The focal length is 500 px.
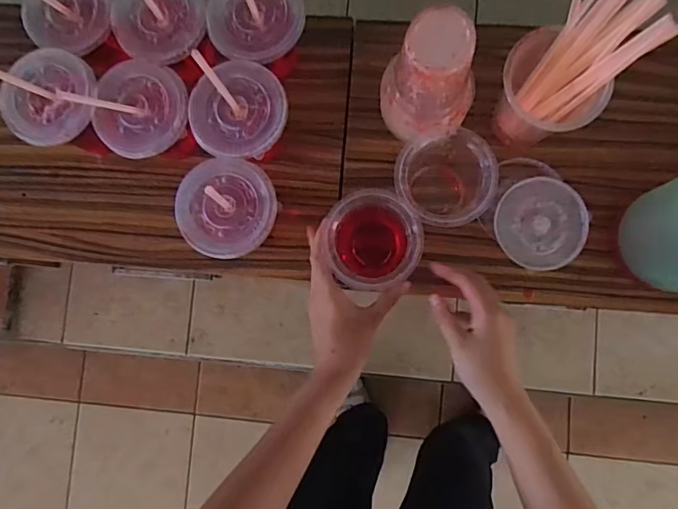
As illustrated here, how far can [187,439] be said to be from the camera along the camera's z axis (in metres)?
1.26

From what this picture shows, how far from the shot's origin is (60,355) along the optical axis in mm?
1278

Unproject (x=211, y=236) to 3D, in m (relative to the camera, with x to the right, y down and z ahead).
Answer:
(-0.117, -0.017, 0.460)

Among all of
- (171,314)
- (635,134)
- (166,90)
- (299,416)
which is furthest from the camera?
(171,314)

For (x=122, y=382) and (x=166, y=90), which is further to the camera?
(x=122, y=382)

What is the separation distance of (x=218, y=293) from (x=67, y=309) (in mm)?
374

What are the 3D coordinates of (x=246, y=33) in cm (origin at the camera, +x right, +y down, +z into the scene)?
(-8.8, -21.2, 48.1)

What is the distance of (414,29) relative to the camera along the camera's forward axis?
1.312ft

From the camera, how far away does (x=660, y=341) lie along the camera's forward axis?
1092mm

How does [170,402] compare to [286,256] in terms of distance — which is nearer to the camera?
[286,256]

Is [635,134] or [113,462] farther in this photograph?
[113,462]

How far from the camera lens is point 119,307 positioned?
1.21 meters

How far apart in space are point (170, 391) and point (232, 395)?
161 millimetres

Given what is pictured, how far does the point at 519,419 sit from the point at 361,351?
140 mm

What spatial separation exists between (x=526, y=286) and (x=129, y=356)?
1.06 m

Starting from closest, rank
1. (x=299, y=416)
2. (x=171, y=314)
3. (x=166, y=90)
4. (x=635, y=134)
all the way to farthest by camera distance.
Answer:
(x=299, y=416)
(x=166, y=90)
(x=635, y=134)
(x=171, y=314)

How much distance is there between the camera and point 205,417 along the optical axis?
1.27m

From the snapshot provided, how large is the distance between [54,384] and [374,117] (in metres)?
1.17

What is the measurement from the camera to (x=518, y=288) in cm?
53.0

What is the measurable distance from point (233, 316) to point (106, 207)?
62.2 centimetres

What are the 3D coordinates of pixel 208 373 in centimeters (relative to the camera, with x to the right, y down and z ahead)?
(-32.8, 29.8, 125.6)

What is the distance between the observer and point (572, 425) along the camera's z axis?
1.20m

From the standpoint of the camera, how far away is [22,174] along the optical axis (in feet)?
1.86
